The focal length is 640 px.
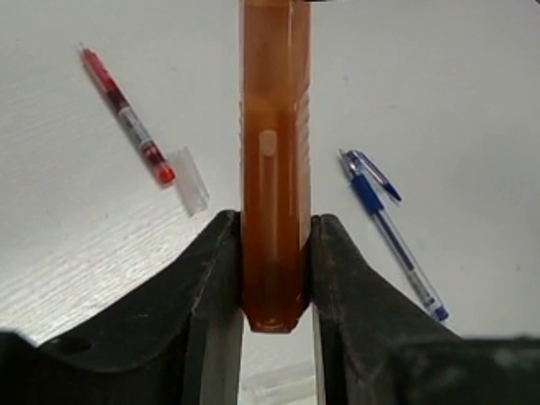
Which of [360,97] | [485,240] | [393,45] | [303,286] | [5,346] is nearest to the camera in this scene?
[5,346]

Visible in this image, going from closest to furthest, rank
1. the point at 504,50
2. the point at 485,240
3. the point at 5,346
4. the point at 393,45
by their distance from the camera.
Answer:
the point at 5,346 → the point at 485,240 → the point at 393,45 → the point at 504,50

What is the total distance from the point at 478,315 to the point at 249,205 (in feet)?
1.127

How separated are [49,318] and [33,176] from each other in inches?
3.47

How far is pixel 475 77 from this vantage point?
1.834 feet

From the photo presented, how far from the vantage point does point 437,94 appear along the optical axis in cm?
53.1

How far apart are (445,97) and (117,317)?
0.489m

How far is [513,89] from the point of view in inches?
22.33

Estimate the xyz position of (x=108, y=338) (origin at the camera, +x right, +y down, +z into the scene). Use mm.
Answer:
(-19, 16, 79)

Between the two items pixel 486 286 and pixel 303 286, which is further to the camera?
pixel 486 286

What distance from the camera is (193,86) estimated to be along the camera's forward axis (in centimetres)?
45.5

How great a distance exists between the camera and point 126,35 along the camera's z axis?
0.460 m

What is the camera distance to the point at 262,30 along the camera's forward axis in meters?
0.108

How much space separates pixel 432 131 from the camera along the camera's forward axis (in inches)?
19.86

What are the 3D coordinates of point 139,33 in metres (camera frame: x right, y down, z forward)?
(-0.095, -0.123, 0.465)

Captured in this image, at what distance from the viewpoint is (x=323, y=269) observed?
0.352 ft

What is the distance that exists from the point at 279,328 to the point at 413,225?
34.1 cm

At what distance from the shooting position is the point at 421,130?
1.642 ft

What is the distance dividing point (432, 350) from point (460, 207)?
456 mm

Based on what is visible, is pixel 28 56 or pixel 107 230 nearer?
pixel 107 230

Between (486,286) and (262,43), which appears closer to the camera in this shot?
(262,43)

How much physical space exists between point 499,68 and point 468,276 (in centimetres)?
23.8

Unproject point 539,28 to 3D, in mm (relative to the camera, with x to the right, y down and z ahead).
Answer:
(280, -180, 638)
